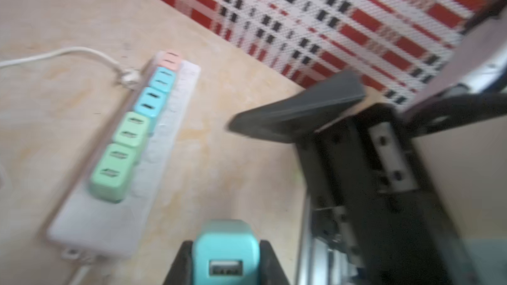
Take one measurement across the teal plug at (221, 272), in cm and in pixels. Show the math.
Actual size ≈ 2.4 cm
Edges: (192, 272), (258, 272)
Size in the image = 258 - 192 = 66 px
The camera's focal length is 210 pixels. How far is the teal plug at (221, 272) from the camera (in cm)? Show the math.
Depth = focal length * actual size / size in the image = 210 * 2.4 / 66 = 7.6 cm
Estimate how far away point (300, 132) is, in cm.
15.1
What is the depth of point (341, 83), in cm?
12.1
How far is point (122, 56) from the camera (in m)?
0.378
